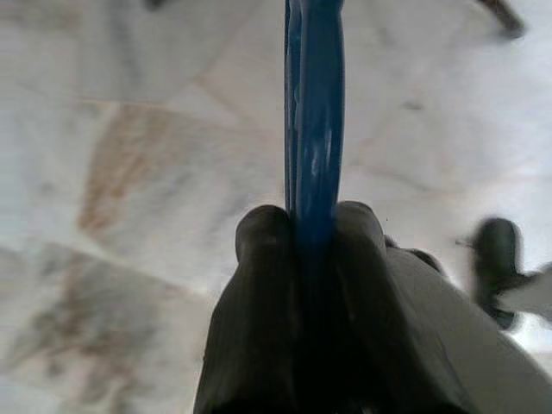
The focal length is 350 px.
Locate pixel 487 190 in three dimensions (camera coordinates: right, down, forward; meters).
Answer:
(0.364, -0.036, 0.584)

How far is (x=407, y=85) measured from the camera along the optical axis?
0.575 m

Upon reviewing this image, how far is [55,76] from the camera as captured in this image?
0.737 meters

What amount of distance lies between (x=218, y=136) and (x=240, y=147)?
44mm

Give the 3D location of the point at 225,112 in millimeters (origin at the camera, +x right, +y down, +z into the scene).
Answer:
(-91, -177, 616)

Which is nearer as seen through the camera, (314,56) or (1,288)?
(314,56)

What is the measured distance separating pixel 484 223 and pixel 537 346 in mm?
234

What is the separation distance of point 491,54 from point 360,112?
0.230m

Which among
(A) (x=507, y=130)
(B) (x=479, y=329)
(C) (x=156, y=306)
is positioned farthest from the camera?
(C) (x=156, y=306)

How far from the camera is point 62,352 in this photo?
28.04 inches

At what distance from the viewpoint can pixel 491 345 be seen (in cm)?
12.0

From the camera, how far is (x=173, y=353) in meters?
0.679

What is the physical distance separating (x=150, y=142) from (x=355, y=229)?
2.087 feet

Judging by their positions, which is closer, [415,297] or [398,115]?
[415,297]

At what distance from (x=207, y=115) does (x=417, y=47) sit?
0.379 meters

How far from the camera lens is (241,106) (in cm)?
61.1

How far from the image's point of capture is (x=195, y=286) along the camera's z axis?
662 mm

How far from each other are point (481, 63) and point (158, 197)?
0.613 m

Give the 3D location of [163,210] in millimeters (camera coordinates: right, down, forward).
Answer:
(-214, -2, 654)

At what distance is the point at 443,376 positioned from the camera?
0.060 m

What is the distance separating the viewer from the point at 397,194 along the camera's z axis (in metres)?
0.595

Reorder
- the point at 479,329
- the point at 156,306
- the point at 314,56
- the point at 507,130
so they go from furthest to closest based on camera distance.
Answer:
the point at 156,306 > the point at 507,130 > the point at 479,329 > the point at 314,56

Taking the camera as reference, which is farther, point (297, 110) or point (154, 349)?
point (154, 349)
